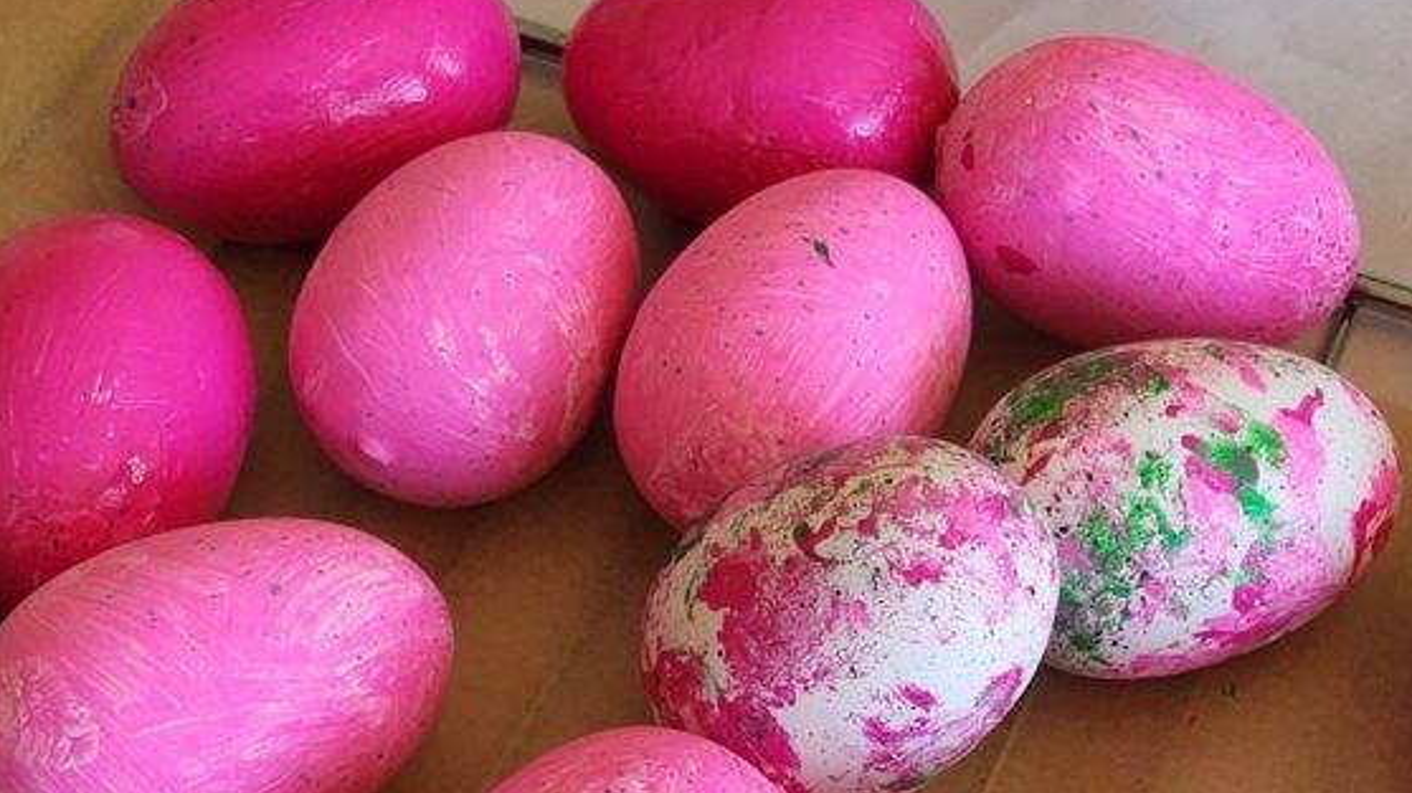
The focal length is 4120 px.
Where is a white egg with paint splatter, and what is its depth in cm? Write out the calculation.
Position in the image: (1195, 495)
Endpoints: (1040, 505), (1398, 485)
Size in the image = sqrt((1398 - 1040)**2 + (505 - 485)**2) = 359 px
True size ~ 4.6 cm
Distance = focal length * true size / size in the image = 4120 * 4.6 / 359 = 52.8 cm
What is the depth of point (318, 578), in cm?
51.4
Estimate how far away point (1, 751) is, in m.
0.507
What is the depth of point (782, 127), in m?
0.574
